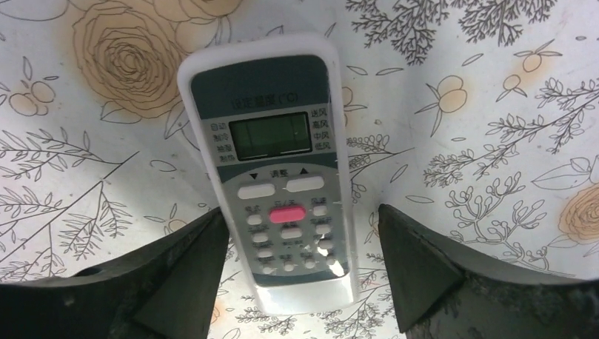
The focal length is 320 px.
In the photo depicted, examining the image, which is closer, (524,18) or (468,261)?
(468,261)

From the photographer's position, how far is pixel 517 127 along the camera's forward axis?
13.1 cm

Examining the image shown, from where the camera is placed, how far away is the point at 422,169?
0.140 metres

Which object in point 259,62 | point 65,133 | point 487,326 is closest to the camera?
point 487,326

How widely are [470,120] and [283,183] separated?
80 millimetres

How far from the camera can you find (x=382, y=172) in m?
0.141

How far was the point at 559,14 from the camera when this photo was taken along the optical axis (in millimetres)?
110

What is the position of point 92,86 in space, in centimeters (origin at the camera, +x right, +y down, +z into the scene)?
(-7.8, -3.1, 12.1)

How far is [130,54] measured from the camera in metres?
0.115

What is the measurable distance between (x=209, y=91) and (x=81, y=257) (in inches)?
4.81

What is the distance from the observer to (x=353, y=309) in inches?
7.37

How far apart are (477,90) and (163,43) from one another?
119 millimetres

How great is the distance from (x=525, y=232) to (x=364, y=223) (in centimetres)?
8.4

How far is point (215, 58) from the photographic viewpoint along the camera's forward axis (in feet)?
0.342

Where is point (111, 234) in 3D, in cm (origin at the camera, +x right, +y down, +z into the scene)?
(-9.2, 3.2, 15.6)

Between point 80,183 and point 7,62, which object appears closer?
point 7,62

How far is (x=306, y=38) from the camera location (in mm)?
106

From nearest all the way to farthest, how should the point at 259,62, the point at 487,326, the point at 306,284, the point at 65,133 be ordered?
the point at 487,326, the point at 259,62, the point at 65,133, the point at 306,284

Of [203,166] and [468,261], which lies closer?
[468,261]

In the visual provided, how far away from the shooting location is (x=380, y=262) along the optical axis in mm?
168

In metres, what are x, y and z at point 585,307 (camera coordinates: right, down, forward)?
(0.039, 0.019, 0.043)

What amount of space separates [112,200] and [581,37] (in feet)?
0.657

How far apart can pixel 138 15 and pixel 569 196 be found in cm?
19.9
